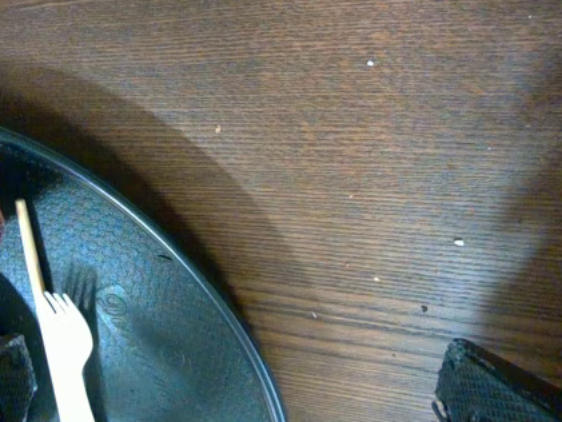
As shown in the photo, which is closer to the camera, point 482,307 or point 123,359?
point 482,307

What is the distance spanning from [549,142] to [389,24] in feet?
0.23

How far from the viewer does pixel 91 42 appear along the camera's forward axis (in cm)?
18.0

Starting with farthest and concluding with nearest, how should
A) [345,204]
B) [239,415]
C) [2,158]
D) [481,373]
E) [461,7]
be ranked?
[239,415] > [2,158] > [345,204] > [461,7] > [481,373]

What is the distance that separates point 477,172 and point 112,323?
0.19 meters

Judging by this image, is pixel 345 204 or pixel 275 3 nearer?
pixel 275 3

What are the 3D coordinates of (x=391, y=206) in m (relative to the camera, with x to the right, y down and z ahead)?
(0.044, -0.002, 0.181)

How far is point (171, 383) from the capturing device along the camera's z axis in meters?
0.24

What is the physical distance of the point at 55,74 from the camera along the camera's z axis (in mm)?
189

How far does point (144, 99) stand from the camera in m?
0.18

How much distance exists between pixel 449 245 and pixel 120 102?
0.502ft

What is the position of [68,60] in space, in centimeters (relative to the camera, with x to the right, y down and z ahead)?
(-9.6, -6.8, 18.5)

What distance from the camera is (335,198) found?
0.607ft

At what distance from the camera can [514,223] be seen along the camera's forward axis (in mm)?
175

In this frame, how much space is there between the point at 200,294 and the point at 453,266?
11.4 centimetres

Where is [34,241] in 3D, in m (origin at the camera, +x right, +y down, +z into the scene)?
(-0.135, 0.017, 0.224)

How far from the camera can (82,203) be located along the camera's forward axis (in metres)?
0.21

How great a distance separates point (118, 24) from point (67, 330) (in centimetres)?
17.2

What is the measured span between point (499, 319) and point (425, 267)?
38 mm

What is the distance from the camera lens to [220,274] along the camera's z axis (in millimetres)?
211

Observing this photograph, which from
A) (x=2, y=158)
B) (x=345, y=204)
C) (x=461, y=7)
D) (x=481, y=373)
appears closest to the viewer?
(x=481, y=373)

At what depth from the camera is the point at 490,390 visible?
0.08m
